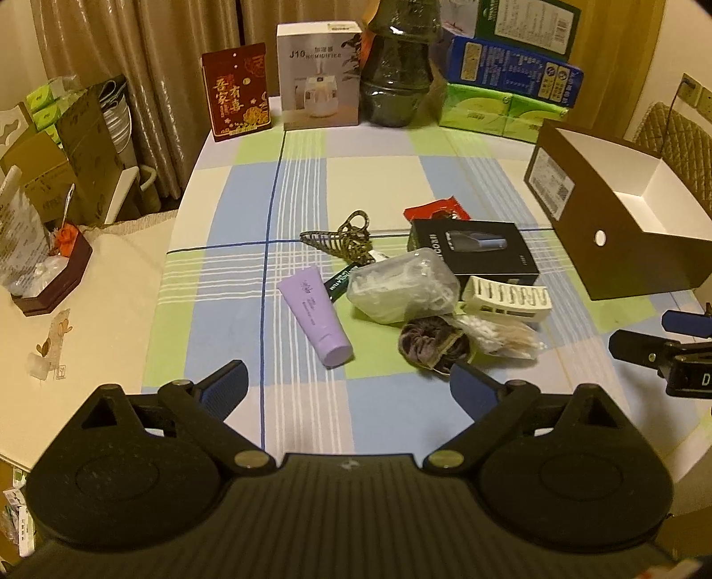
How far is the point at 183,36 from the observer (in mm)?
1006

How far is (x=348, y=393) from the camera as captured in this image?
0.874ft

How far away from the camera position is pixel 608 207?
28.5cm

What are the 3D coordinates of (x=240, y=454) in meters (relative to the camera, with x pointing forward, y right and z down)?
(0.061, -0.023, 0.036)

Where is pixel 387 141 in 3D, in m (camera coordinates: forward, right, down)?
(0.516, 0.063, -0.238)

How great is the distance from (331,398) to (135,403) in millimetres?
202

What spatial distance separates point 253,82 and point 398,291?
423 millimetres

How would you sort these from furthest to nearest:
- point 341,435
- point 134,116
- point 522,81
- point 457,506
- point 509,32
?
point 134,116 > point 522,81 > point 509,32 > point 341,435 > point 457,506

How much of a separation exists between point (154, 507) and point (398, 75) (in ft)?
1.890

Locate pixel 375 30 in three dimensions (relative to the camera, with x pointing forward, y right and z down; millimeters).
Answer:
(409, 40, -399)

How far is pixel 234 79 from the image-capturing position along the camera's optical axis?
16.77 inches

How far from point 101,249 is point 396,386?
870 mm

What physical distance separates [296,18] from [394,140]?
1.070m

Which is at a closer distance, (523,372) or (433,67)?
(523,372)

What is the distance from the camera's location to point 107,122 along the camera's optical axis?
926mm

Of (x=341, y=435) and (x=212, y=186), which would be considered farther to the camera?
(x=212, y=186)

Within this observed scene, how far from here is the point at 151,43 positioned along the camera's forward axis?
0.929m

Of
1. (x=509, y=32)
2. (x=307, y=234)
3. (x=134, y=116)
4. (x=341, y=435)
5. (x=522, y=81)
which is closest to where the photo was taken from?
(x=341, y=435)

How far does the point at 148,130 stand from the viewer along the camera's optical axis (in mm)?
1219

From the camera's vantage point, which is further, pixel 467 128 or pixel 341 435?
pixel 467 128

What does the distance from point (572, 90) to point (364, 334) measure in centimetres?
61.2

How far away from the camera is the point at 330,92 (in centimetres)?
48.6

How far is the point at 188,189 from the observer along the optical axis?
0.430 metres
